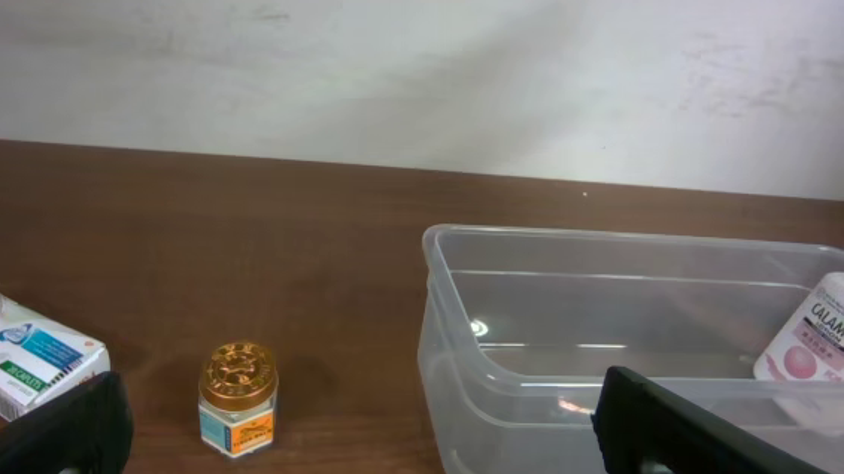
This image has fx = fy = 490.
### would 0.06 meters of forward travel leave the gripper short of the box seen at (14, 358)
Yes

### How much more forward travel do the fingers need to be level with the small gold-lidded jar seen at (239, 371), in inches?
That'd be 4.6 inches.

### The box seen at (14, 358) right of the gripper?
No

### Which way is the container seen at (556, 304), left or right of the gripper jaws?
Easy: right.

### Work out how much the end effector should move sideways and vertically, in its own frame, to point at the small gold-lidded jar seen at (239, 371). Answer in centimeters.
In gripper coordinates, pointing the fingers straight at the small gold-lidded jar seen at (239, 371) calls for a shift of 6.6 centimeters left and 10.3 centimeters down.

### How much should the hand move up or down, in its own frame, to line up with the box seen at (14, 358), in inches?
The TCP, moving up or down in the end effector's frame to center on the box seen at (14, 358), needs to go 4.1 inches down.

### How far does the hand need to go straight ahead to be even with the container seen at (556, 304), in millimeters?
217 millimeters along the approach axis.

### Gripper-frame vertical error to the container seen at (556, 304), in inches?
The gripper's vertical error to the container seen at (556, 304), expressed in its own frame, is 5.2 inches down.

